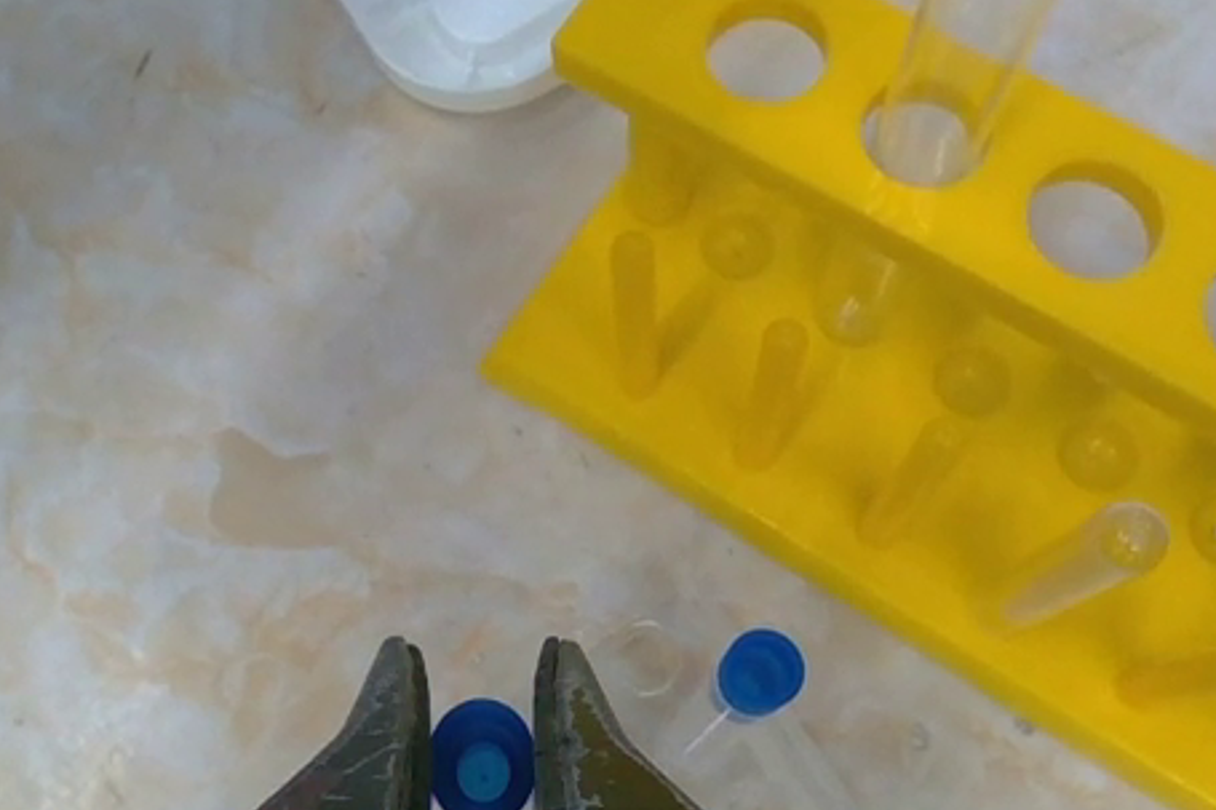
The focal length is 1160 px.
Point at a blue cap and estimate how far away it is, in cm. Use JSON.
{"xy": [760, 664], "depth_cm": 18.3}
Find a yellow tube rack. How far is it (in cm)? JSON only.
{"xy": [1147, 527], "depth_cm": 17.9}
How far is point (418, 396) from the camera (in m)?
0.29
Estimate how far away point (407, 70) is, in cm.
30.2
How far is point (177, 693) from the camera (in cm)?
28.1
